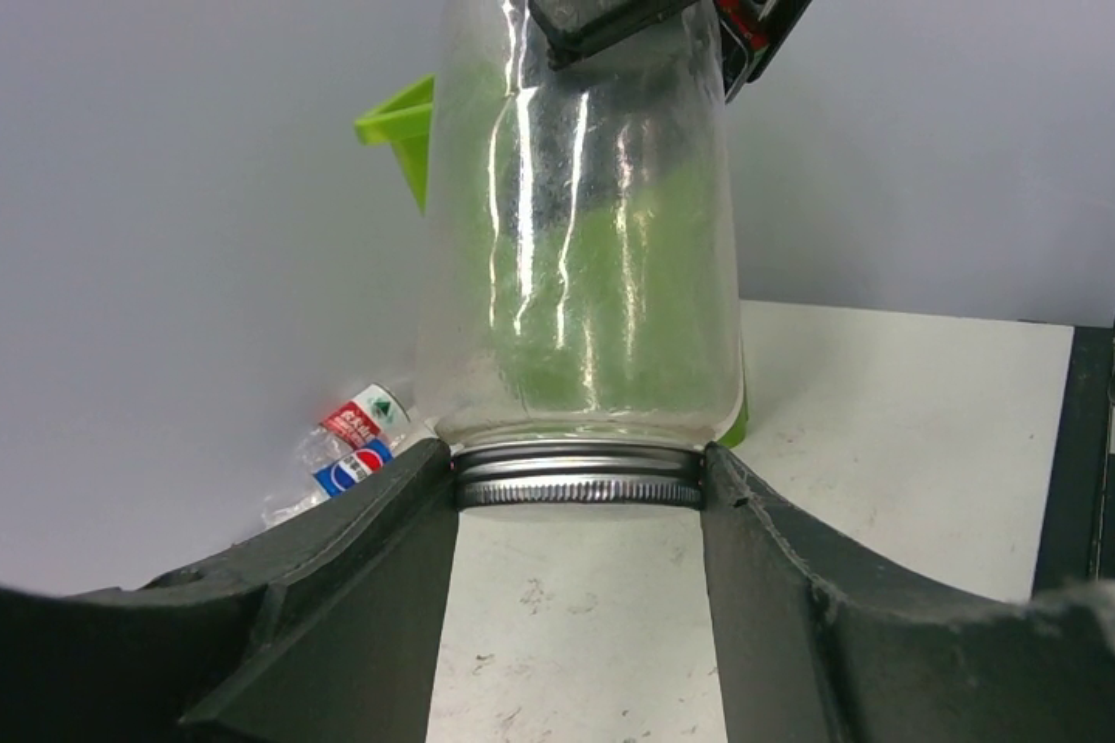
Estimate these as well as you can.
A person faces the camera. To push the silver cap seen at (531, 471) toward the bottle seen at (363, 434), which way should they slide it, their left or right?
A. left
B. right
B
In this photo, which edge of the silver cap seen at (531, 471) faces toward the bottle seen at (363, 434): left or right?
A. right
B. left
B
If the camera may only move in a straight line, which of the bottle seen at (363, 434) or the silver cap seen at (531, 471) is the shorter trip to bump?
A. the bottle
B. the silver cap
B
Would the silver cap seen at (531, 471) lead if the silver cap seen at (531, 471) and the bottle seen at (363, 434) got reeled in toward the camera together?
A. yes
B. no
A
